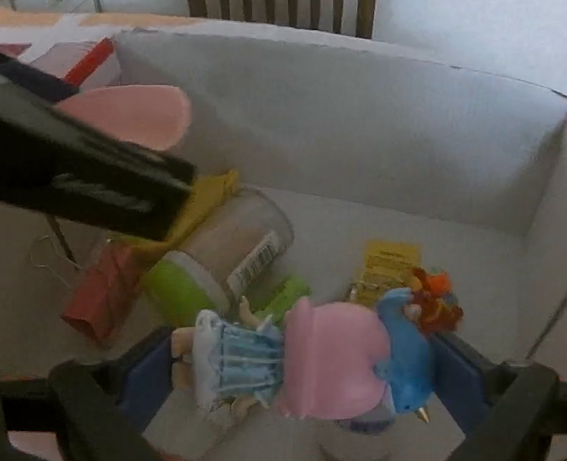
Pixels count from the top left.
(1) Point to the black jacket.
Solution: I can't see the black jacket here.
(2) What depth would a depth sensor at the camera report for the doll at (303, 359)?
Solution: It's roughly 4.9 inches from the lens.
